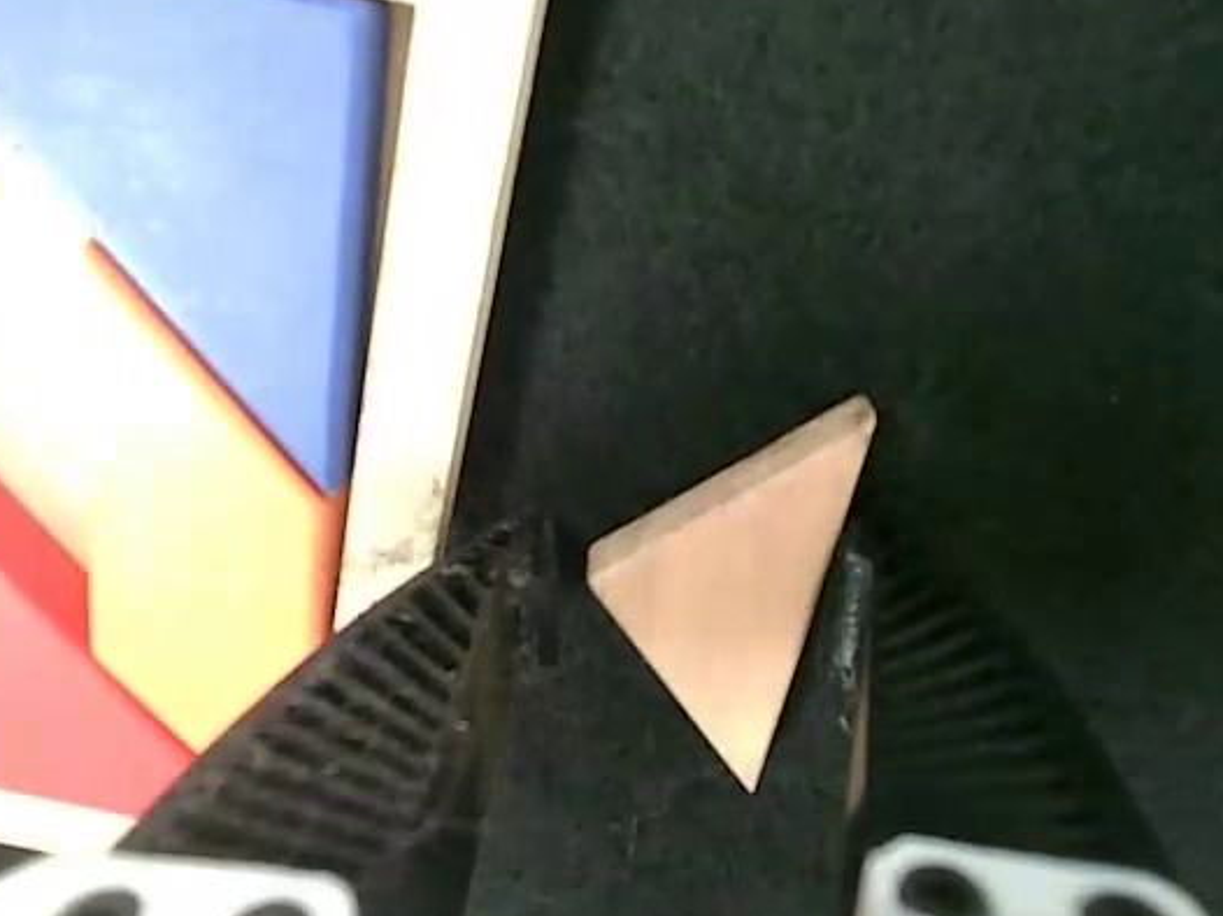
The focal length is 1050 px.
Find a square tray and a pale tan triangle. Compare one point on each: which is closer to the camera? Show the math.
Square tray: pixel (449, 215), depth ≈ 9.3 cm
Pale tan triangle: pixel (745, 575), depth ≈ 11.4 cm
Compare the depths: 9.3 < 11.4
Answer: square tray
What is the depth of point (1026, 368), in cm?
10.5
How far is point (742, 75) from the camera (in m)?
0.09
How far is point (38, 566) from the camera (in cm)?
11.5
